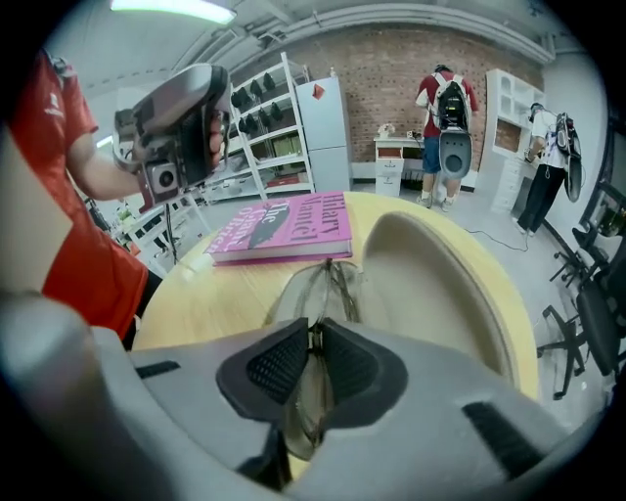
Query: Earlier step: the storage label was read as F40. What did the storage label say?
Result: The storage label read F40.
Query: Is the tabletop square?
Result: No, it's rounded.
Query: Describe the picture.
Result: A wide-angle view over a gripper shows a round table with a pink book and a pale, curved dish-like object, with people standing around a room that has a brick wall.
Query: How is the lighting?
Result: The room is brightly lit, with a ceiling light visible at the top.
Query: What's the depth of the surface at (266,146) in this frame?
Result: About 2.35 m.
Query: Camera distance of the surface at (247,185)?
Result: About 2.67 m.
